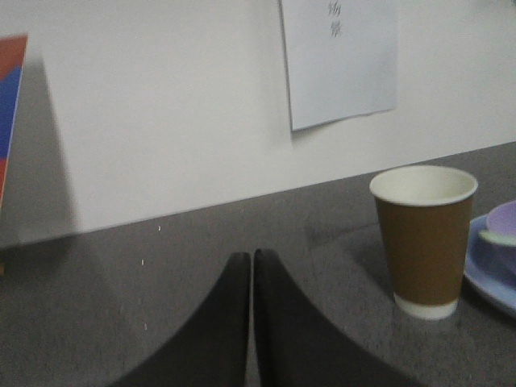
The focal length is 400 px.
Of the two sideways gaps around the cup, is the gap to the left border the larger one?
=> yes
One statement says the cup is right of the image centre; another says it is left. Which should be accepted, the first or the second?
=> the first
